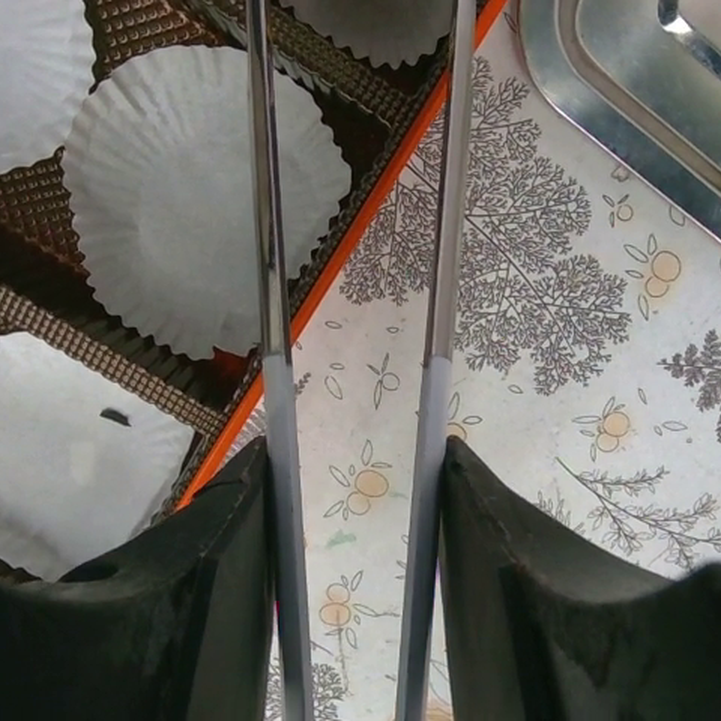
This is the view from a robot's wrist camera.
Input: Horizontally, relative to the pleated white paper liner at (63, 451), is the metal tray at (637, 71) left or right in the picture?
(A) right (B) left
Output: A
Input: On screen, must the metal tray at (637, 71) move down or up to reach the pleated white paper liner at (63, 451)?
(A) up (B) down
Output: B
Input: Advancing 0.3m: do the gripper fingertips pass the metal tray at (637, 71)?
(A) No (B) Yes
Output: B
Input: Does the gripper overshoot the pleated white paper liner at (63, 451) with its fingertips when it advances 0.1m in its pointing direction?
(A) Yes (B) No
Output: A
